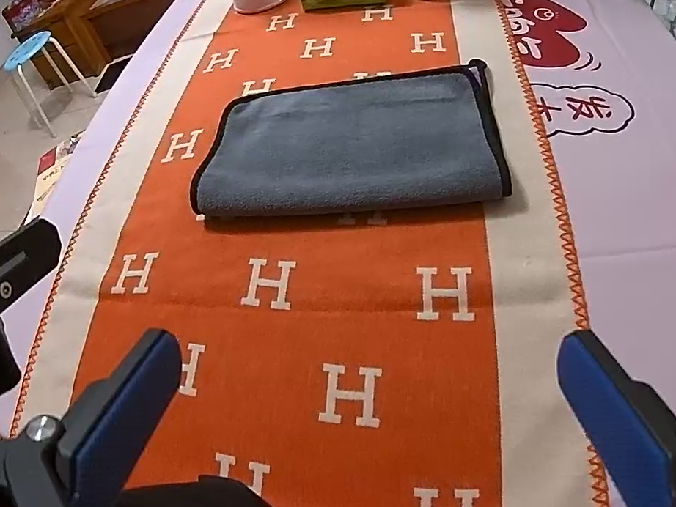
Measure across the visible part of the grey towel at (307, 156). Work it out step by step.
True size ≈ 30.9 cm
Edges: (195, 173), (497, 128)
Size in the image = sqrt((497 - 195)^2 + (173 - 128)^2) = 305 px
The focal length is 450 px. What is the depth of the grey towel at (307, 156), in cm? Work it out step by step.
Distance = focal length * true size / size in the image = 450 * 30.9 / 305 = 45.6 cm
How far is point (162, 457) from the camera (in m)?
0.293
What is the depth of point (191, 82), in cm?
60.1
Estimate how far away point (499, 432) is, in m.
0.278
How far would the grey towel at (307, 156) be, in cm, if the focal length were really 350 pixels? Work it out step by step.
Distance = focal length * true size / size in the image = 350 * 30.9 / 305 = 35.5 cm
